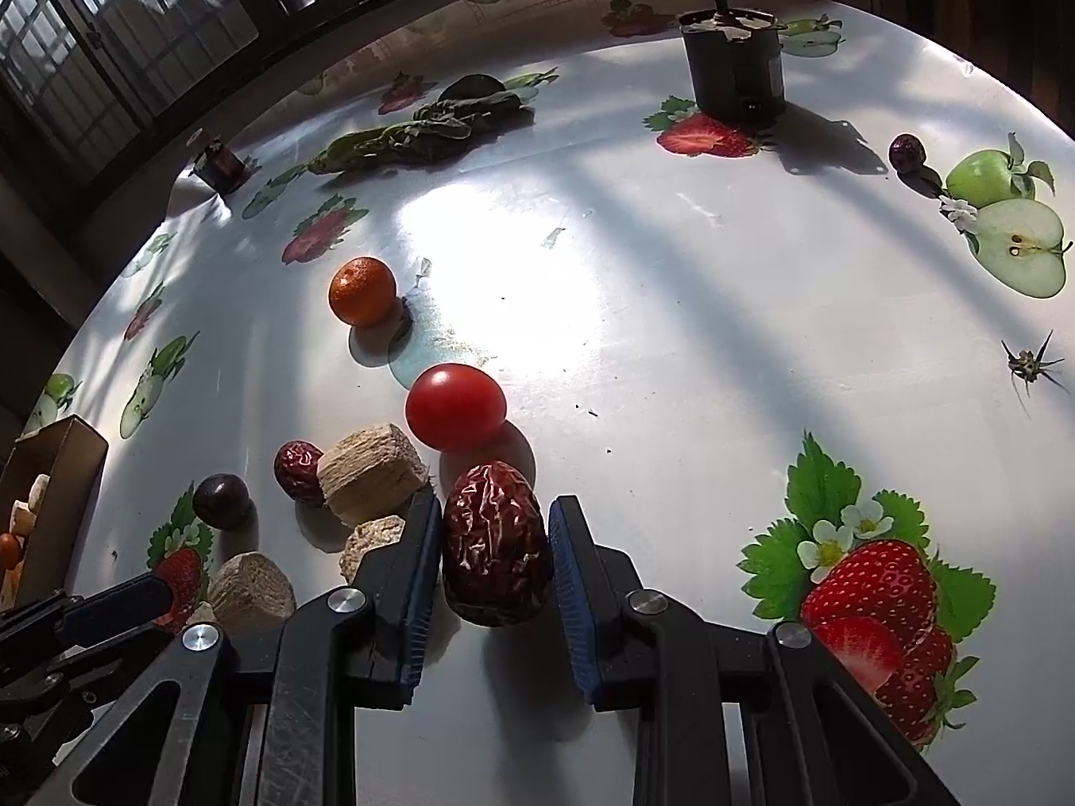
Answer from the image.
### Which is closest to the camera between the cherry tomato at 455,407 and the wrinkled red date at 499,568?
The wrinkled red date

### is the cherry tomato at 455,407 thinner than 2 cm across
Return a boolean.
False

